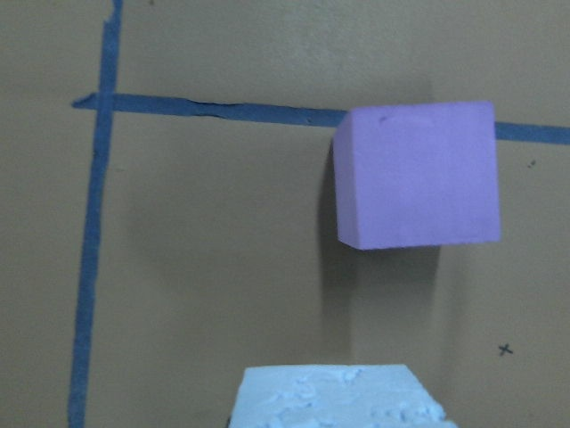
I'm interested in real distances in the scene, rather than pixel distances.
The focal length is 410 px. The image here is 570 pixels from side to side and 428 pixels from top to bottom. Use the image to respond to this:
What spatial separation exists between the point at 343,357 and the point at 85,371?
143 millimetres

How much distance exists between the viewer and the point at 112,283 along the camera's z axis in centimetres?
22.8

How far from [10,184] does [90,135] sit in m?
0.052

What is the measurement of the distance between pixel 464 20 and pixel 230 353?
23.0 cm

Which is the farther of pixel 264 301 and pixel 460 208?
pixel 264 301

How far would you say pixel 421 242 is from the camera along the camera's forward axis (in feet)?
0.564

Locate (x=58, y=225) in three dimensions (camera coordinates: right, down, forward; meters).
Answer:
(-0.126, 0.007, 0.228)

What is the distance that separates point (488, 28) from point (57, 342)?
0.299m

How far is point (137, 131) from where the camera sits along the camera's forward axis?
22.9cm

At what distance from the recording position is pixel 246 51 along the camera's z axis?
0.230 m

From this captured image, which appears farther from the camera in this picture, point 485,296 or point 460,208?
point 485,296

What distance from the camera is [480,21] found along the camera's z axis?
23.4 cm

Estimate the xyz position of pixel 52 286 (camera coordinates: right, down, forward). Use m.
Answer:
(-0.129, 0.041, 0.228)

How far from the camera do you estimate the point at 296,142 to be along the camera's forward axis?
9.08 inches

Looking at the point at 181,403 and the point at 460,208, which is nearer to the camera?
the point at 460,208

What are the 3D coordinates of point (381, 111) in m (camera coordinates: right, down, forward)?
(0.040, -0.042, 0.172)

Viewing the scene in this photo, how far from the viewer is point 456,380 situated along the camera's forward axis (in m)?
0.233

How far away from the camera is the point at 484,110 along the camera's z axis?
0.173 m

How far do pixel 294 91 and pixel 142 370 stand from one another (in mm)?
177

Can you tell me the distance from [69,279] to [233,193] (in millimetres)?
103

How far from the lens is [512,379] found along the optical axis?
0.233 metres
